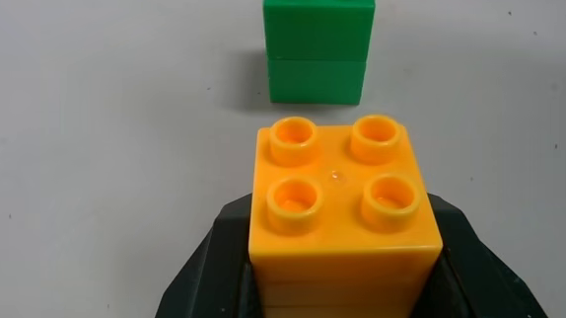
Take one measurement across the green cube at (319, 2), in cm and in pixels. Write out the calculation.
True span ≈ 3.0 cm
Endpoints: (263, 2), (374, 2)
Span in pixels = 374 − 263 = 111 px
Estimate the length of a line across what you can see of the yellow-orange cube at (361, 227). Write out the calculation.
True span ≈ 3.2 cm
Endpoints: (250, 230), (436, 226)
Span in pixels = √((436 − 250)² + (230 − 226)²) = 186 px
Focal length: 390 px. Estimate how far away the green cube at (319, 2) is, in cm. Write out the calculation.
Depth = focal length × true span / span in pixels = 390 × 3.0 / 111 = 10.5 cm
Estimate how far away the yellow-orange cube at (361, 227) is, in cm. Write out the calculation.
Depth = focal length × true span / span in pixels = 390 × 3.2 / 186 = 6.7 cm
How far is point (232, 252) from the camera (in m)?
0.068
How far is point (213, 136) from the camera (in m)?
0.128
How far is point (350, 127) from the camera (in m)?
0.086
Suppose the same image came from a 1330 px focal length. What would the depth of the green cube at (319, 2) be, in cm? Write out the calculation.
Depth = focal length × true span / span in pixels = 1330 × 3.0 / 111 = 35.9 cm
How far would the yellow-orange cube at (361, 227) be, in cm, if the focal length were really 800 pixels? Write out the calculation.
Depth = focal length × true span / span in pixels = 800 × 3.2 / 186 = 13.8 cm
